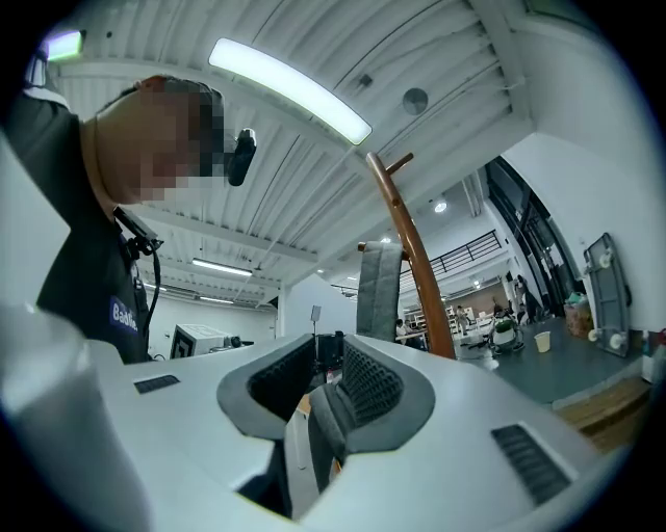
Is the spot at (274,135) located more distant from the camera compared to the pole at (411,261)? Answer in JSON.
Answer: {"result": true}
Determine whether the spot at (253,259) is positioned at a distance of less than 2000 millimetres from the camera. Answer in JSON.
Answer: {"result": false}
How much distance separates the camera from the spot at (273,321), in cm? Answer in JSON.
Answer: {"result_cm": 453.5}
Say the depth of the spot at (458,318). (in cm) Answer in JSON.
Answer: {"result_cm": 520.7}
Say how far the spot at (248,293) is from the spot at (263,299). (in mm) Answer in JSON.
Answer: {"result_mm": 454}
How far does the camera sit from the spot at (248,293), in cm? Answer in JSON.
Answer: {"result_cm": 385.3}
